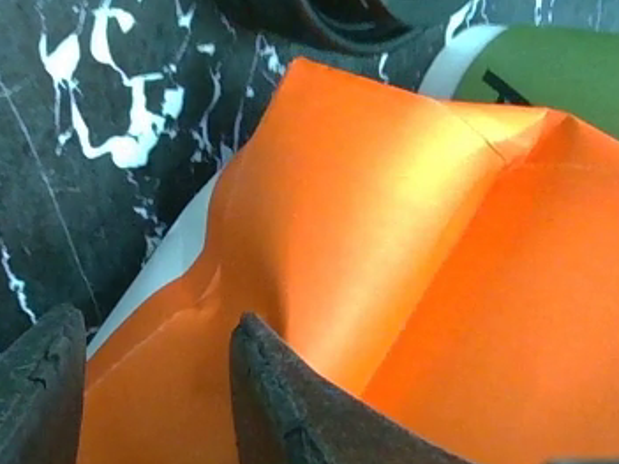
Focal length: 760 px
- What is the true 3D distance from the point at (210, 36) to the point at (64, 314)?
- 8.6 cm
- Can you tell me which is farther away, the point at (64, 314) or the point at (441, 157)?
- the point at (441, 157)
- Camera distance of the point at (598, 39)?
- 24.4 cm
